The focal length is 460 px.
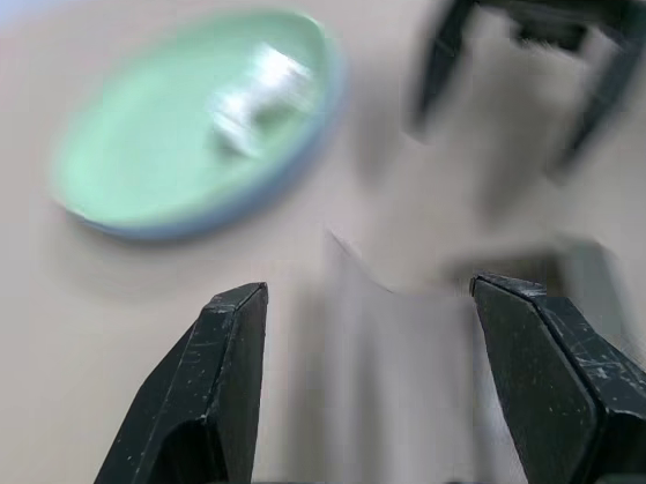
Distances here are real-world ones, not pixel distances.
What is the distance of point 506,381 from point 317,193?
16.6cm

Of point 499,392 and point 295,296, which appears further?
point 295,296

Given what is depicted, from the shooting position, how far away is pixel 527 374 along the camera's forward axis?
0.258ft

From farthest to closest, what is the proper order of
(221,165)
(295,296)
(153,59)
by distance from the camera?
(153,59) → (221,165) → (295,296)

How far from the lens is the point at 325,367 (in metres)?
0.19

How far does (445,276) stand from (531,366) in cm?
11.8

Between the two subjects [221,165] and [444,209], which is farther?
[221,165]

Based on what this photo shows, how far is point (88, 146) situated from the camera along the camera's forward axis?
0.30 metres

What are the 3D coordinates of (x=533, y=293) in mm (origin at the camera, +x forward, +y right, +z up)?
(82, 38, -9)

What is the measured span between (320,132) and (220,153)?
67 mm

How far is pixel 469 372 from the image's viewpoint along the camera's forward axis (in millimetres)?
171

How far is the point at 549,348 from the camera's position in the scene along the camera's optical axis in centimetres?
7.1

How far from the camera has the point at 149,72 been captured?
1.101 ft

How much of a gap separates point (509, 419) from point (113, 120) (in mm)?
317

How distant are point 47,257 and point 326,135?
0.18 meters

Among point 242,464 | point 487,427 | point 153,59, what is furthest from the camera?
point 153,59

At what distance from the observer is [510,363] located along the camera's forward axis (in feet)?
0.28

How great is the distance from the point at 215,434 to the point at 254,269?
16.3 centimetres

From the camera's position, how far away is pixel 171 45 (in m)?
0.34

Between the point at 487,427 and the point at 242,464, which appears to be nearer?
the point at 242,464

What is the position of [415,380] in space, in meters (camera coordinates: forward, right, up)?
(0.175, 0.036, -0.053)

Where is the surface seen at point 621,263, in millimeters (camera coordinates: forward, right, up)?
(173, 115, -8)

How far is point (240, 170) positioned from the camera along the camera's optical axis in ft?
0.78
